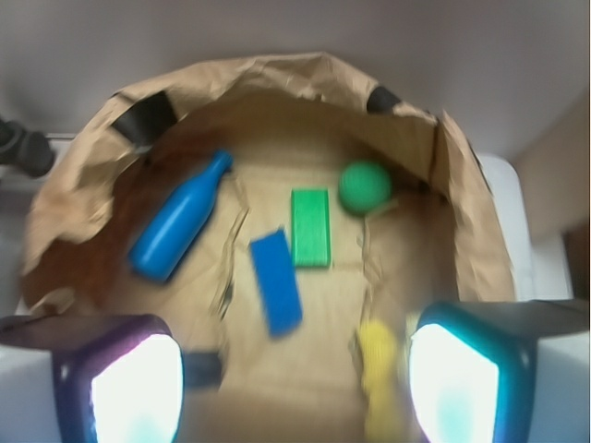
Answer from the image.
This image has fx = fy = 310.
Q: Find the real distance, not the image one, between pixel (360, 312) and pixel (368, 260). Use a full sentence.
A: The segment joining pixel (360, 312) and pixel (368, 260) has a length of 40 mm.
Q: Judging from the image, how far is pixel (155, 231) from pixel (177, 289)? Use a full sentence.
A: Pixel (177, 289) lies at a distance from pixel (155, 231) of about 49 mm.
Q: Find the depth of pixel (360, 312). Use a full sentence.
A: From where the picture was taken, pixel (360, 312) is about 225 mm away.
